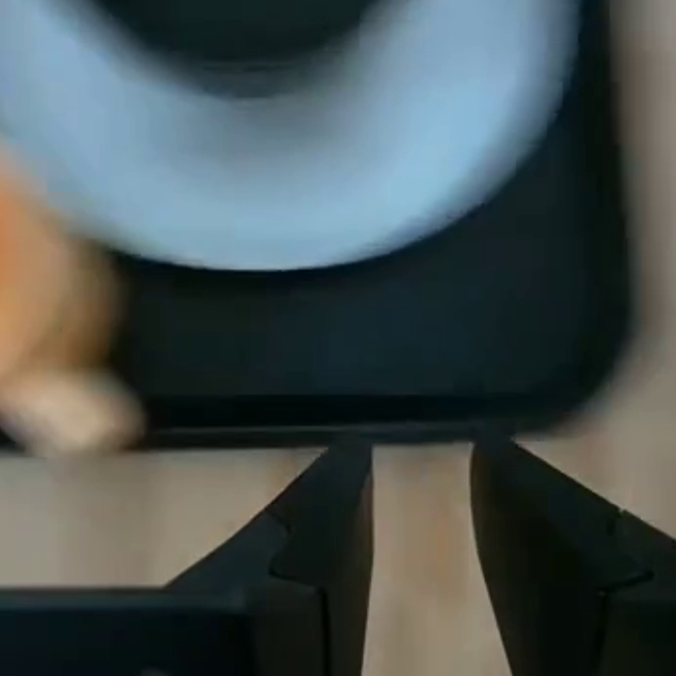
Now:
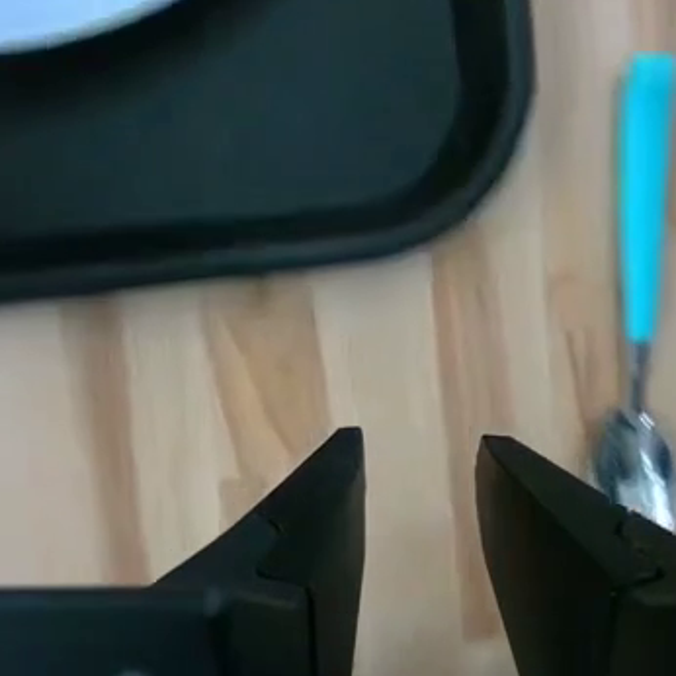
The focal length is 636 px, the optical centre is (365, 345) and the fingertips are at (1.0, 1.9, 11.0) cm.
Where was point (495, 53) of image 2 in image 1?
[619, 288]
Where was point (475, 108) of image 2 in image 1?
[598, 327]
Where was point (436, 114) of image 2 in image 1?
[569, 326]
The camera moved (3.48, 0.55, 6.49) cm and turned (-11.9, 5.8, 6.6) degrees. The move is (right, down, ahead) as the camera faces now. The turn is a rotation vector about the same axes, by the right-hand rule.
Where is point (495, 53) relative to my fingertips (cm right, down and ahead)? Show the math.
Match in image 1: (619, 288)
Lens distortion: small
With the camera's turn undone = (619, 288) rotated by (11.9, -5.8, -6.6) degrees = (541, 129)
Shift in y = 129 - 53 = 76 px
Pixels from centre = 129 - 345 = -216 px
Depth = (focal length * move down - pixels from centre * move ahead) / shift = (636 * 0.55 - (-216) * 6.49) / 76 = (349.8 - (-1401.84)) / 76 = 1751.64 / 76 = 23.0 cm
Right of the camera = (x - centre x) * depth / focal length = (495 - 365) * 23.0 / 636 = 4.7 cm
Down from the camera = (y - centre y) * depth / focal length = (53 - 345) * 23.0 / 636 = -10.6 cm
Offset = (right, down, depth) - fingertips = (4.7, -10.6, 23.0) - (1.0, 1.9, 11.0) = (3.7, -12.5, 12.0) cm
Would the fingertips close on that exact spot? no
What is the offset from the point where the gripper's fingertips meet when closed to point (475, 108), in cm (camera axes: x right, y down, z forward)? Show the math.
Match in image 1: (598, 327)
Lens distortion: small
With the camera's turn undone = (598, 327) rotated by (11.9, -5.8, -6.6) degrees = (522, 172)
Shift in y = 172 - 108 = 64 px
Pixels from centre = 172 - 345 = -173 px
Depth = (focal length * move down - pixels from centre * move ahead) / shift = (636 * 0.55 - (-173) * 6.49) / 64 = (349.8 - (-1122.77)) / 64 = 1472.57 / 64 = 23.0 cm
Right of the camera = (x - centre x) * depth / focal length = (475 - 365) * 23.0 / 636 = 4.0 cm
Down from the camera = (y - centre y) * depth / focal length = (108 - 345) * 23.0 / 636 = -8.6 cm
Offset = (right, down, depth) - fingertips = (4.0, -8.6, 23.0) - (1.0, 1.9, 11.0) = (3.0, -10.5, 12.0) cm
Would the fingertips close on that exact spot? no
